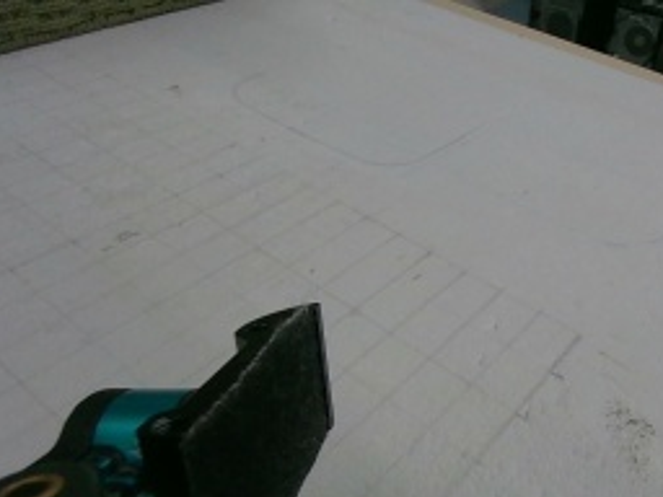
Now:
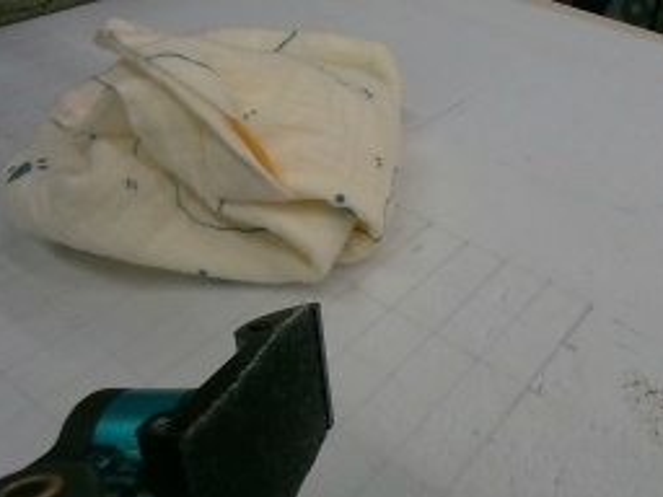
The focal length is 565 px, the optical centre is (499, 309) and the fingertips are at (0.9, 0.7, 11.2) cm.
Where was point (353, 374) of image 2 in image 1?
[352, 394]
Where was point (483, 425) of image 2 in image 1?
[472, 448]
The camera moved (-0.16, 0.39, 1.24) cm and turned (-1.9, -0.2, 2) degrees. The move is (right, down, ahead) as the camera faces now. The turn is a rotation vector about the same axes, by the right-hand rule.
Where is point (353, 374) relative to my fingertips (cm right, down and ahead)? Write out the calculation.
In image 1: (352, 394)
Lens distortion: small
With the camera's turn undone = (352, 394) rotated by (1.9, 0.2, -2) degrees = (357, 380)
Shift in y = 380 - 374 = 6 px, too small to triangulate
Depth by eye ≈ 18.5 cm
Right of the camera = (x - centre x) × depth / focal length = (353 - 499) × 18.5 / 565 = -4.8 cm
Down from the camera = (y - centre y) × depth / focal length = (374 - 309) × 18.5 / 565 = 2.1 cm
Offset = (right, down, depth) - fingertips = (-4.8, 2.1, 18.5) - (0.9, 0.7, 11.2) = (-5.7, 1.4, 7.3) cm
Would closing now pinch that exact spot? no
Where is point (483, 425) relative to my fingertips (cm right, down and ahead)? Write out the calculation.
In image 1: (472, 448)
Lens distortion: small
With the camera's turn undone = (472, 448) rotated by (1.9, 0.2, -2) degrees = (479, 429)
Shift in x = 479 - 483 = -4 px, too small to triangulate
Depth by eye ≈ 17.6 cm
Right of the camera = (x - centre x) × depth / focal length = (483 - 499) × 17.6 / 565 = -0.5 cm
Down from the camera = (y - centre y) × depth / focal length = (425 - 309) × 17.6 / 565 = 3.6 cm
Offset = (right, down, depth) - fingertips = (-0.5, 3.6, 17.6) - (0.9, 0.7, 11.2) = (-1.4, 2.9, 6.4) cm
Would closing now pinch that exact spot? no
